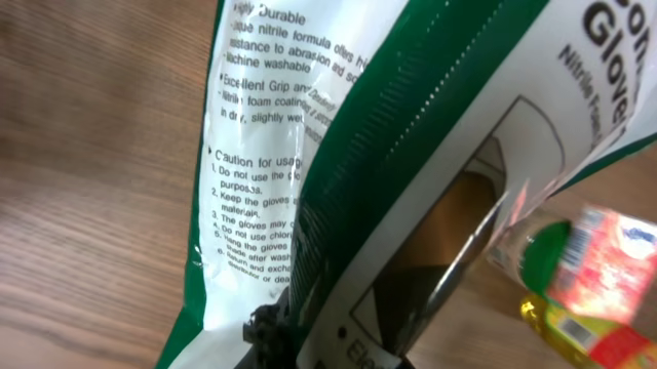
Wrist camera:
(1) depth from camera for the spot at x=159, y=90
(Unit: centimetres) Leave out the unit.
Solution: 24.8
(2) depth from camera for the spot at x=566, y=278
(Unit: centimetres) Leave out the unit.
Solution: 23.5
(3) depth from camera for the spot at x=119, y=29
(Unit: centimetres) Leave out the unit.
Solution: 23.5
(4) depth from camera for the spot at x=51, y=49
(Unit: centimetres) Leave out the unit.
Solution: 23.1
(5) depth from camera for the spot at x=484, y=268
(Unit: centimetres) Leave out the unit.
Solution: 33.5
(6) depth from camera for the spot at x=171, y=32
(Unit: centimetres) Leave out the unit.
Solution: 24.1
